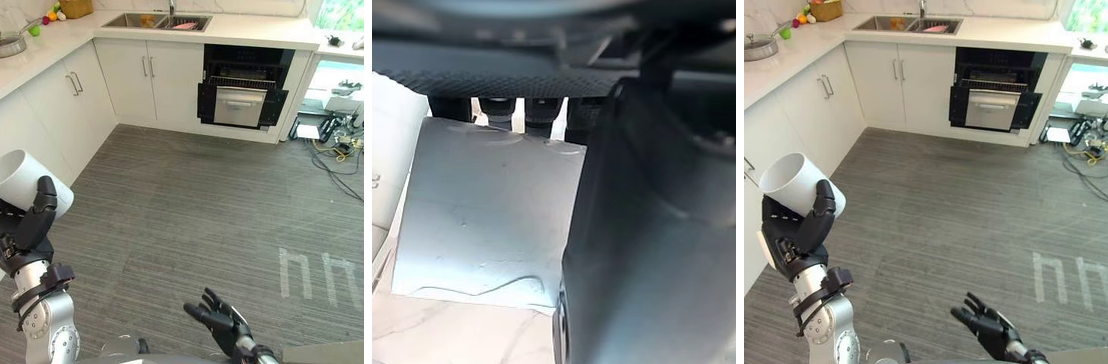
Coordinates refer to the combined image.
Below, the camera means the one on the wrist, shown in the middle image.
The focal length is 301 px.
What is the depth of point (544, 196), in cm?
10.7
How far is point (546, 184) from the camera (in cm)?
10.8
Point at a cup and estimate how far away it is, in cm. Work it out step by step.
Position in the image: (486, 216)
Edge pixels: (469, 301), (503, 131)
Apparent size = sqrt((503 - 469)**2 + (301 - 131)**2) = 173 px
Physical size ~ 6.2 cm
Depth = focal length * physical size / apparent size = 301 * 6.2 / 173 = 10.8 cm
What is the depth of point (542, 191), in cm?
10.8
